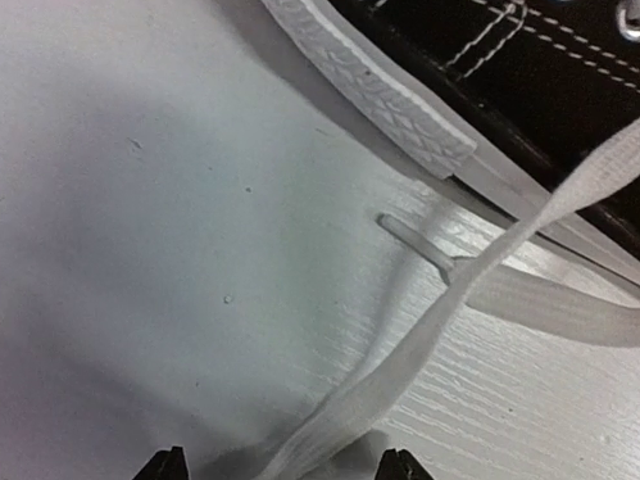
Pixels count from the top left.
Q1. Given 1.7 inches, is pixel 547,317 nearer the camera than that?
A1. no

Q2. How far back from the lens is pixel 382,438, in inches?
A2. 3.8 inches

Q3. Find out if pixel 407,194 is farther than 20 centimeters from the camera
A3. no

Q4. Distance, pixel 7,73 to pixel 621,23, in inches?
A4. 5.4 inches

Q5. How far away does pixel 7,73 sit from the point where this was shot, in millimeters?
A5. 88 millimeters

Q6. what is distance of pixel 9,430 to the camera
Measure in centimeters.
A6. 9.3 centimeters

